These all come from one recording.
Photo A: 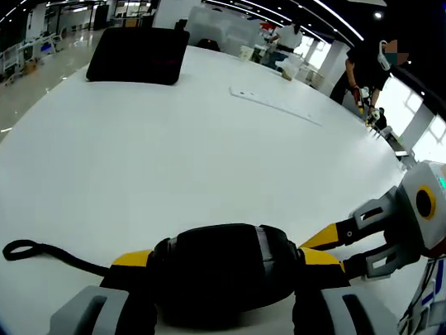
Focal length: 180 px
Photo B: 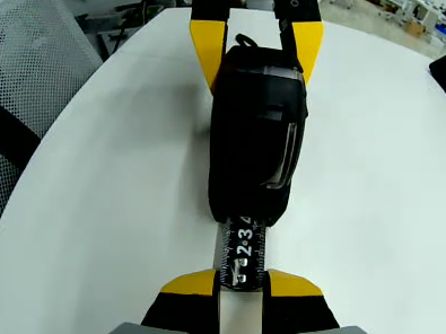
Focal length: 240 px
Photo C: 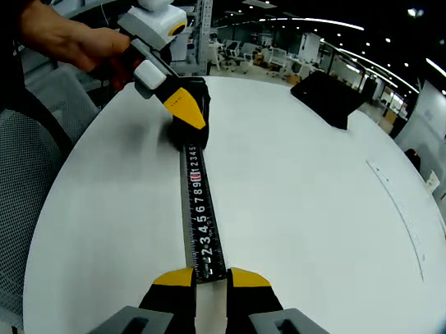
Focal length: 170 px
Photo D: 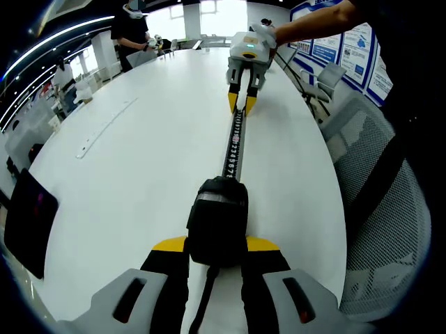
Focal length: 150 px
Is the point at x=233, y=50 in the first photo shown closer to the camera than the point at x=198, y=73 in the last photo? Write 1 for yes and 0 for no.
0
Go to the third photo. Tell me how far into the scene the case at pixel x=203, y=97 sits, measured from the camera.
About 199 mm.
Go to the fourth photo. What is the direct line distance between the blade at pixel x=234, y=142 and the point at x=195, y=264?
About 206 mm.
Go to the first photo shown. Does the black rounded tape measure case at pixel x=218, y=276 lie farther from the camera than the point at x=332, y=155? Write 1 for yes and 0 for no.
0
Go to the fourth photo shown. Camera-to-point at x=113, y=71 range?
About 3074 mm.
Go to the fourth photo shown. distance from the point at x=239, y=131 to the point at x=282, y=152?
About 93 mm.
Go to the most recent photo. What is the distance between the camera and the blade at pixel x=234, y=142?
About 261 mm.
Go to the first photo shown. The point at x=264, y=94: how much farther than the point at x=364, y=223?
About 351 mm.
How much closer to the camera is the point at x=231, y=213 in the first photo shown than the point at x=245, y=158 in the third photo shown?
45 mm.
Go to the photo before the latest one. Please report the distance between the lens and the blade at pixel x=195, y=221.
About 132 mm.
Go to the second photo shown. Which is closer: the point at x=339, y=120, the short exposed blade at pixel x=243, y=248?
The short exposed blade at pixel x=243, y=248.
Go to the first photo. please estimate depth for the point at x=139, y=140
About 216 mm.
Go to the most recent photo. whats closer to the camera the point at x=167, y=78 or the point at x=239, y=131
The point at x=239, y=131.
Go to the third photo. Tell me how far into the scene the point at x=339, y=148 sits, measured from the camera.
About 298 mm.
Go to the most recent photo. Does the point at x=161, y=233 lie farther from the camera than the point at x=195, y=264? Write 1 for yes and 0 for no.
1
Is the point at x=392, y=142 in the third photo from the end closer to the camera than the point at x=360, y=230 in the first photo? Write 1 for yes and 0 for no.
0
